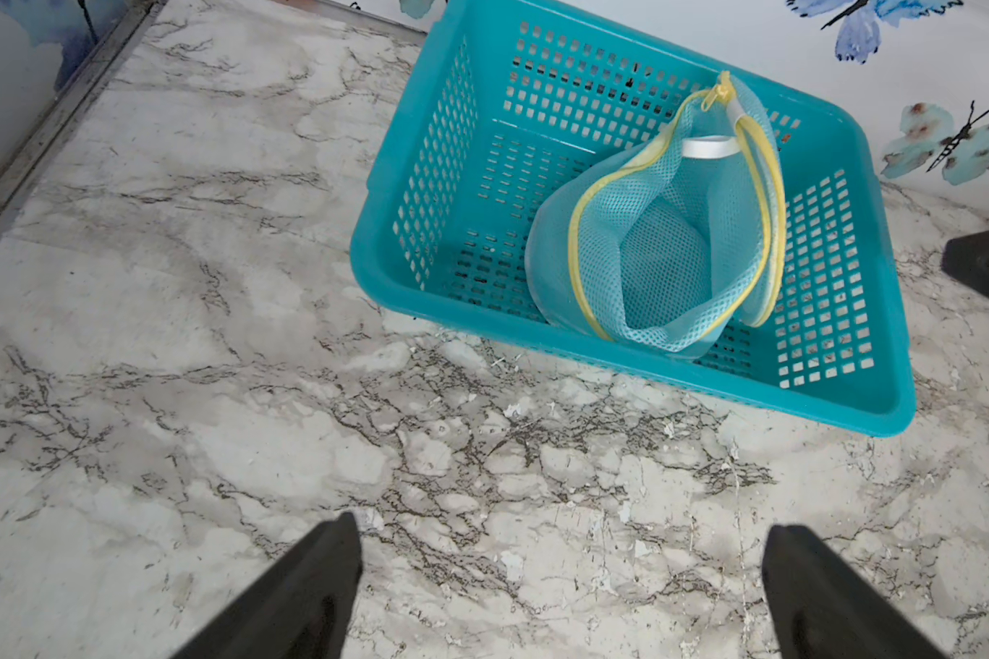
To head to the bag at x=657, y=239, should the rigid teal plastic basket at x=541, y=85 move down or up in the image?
down
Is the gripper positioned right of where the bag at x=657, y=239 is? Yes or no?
no
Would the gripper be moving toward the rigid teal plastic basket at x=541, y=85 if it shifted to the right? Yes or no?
no
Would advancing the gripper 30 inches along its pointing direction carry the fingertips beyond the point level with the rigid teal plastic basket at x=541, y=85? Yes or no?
yes
